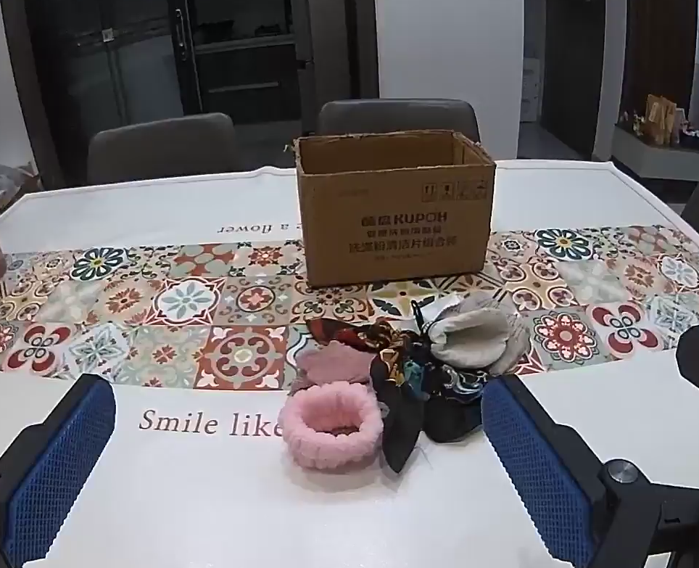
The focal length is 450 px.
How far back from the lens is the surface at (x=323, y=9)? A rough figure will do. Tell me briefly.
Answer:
156 centimeters, roughly.
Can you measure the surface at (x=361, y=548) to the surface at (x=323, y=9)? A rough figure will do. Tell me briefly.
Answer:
Looks like 182 centimeters.
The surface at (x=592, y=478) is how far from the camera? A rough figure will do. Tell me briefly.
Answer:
7 centimeters.
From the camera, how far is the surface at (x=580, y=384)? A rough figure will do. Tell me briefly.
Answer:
The camera is 41 centimeters from the surface at (x=580, y=384).
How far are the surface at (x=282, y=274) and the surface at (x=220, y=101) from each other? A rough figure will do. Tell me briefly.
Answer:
Close to 329 centimeters.
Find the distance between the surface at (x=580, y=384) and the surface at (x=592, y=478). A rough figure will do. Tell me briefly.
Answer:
That's roughly 40 centimeters.
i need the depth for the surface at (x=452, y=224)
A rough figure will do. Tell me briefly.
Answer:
It's 52 centimeters away.
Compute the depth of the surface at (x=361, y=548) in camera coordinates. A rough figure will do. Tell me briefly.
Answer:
It's roughly 30 centimeters from the lens.
